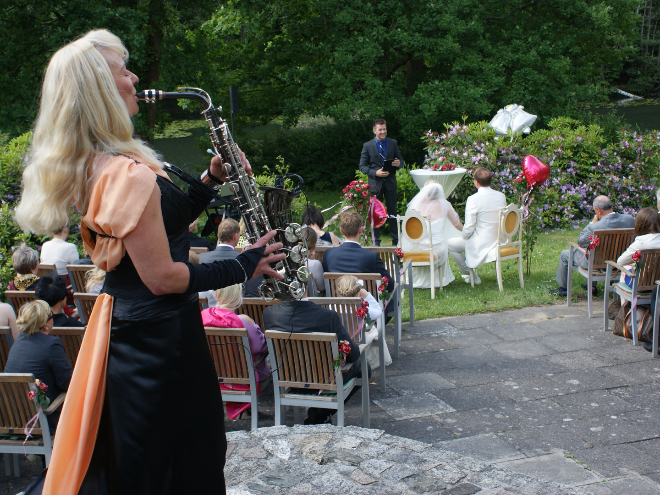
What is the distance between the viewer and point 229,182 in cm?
224

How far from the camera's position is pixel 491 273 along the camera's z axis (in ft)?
28.5

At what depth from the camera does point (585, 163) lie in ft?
38.2

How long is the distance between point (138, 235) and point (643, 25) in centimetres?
4509

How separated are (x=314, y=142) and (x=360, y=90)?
326 centimetres

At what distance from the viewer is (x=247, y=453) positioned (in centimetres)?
352

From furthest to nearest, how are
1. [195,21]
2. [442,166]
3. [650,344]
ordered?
[195,21]
[442,166]
[650,344]

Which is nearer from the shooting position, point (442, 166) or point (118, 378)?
point (118, 378)

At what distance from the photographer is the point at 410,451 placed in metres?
3.50

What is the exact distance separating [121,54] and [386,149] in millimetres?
8547

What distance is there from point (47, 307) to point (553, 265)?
6945 mm

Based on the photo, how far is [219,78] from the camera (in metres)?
14.8

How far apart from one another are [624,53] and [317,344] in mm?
17087

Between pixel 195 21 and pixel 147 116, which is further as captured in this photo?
pixel 195 21

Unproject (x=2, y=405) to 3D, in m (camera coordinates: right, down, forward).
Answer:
(-1.88, 0.91, 3.61)

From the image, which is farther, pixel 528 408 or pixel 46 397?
pixel 528 408

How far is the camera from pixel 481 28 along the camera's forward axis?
14172 millimetres

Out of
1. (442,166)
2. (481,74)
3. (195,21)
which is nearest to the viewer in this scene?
(442,166)

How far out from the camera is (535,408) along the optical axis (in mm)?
4637

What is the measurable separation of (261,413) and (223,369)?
2.43 ft

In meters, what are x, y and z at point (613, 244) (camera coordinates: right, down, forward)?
(2.96, -0.03, 6.67)

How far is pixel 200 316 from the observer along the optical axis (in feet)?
6.73

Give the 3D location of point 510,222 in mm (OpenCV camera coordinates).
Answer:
(2184, -303, 7703)
